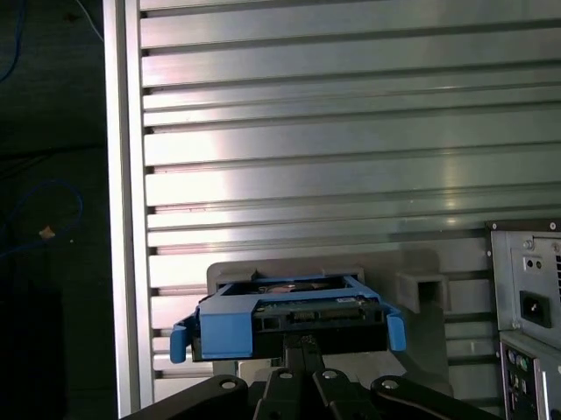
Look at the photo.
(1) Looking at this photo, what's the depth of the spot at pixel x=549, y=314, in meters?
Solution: 0.267m
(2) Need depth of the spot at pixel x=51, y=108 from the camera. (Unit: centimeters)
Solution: 119.0cm
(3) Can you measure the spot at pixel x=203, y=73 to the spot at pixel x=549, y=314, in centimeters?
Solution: 36.5cm
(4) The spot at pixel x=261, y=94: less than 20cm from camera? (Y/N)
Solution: N
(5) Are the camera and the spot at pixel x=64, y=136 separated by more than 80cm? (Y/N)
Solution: Y
